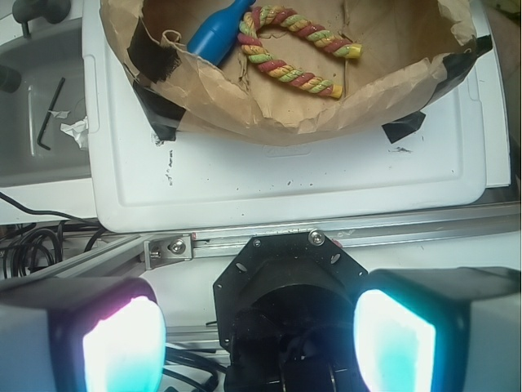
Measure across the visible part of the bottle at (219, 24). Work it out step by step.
Actual size ≈ 3.3 cm
Edges: (207, 18), (237, 34)
Size in the image = √((237 - 207)² + (34 - 18)²) = 34 px
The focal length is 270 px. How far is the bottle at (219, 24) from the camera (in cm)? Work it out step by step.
Distance from the camera = focal length × actual size / size in the image = 270 × 3.3 / 34 = 26.2 cm
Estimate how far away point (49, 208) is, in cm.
29.6
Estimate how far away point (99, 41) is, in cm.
28.9
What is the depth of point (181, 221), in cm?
28.0
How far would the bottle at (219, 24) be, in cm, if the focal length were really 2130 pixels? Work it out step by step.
Distance from the camera = focal length × actual size / size in the image = 2130 × 3.3 / 34 = 206.7 cm
